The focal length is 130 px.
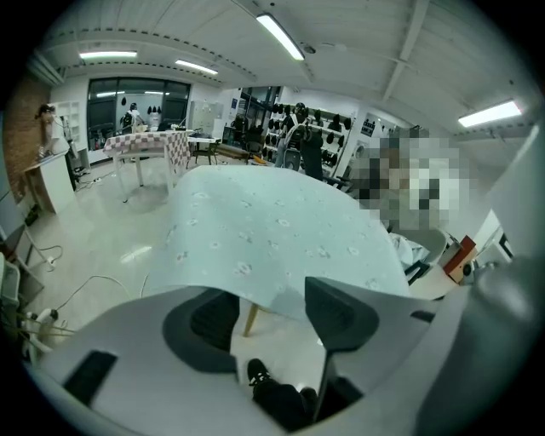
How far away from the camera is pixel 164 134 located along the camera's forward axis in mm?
875

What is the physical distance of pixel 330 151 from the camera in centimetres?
255.3

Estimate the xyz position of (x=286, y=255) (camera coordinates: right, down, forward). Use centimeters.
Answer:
(1.9, 5.3, 16.9)

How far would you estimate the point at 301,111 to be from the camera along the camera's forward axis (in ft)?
6.12

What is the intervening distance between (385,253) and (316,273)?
0.715 ft

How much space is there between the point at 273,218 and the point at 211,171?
0.26m

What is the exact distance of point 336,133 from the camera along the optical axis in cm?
232.9

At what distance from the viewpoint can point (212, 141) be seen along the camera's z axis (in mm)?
2090

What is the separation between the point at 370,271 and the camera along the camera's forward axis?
18.1 cm

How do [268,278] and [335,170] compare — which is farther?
[335,170]

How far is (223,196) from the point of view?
0.25 metres

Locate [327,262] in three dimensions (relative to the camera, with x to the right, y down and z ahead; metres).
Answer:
(0.082, 0.069, 0.177)

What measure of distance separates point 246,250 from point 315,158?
1502 mm

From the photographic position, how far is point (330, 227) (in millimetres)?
263

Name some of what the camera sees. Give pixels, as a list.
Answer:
- wooden table leg [249,317]

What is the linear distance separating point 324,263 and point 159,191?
215.0 centimetres

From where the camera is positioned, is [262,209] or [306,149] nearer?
[262,209]

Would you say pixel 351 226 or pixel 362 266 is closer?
pixel 362 266
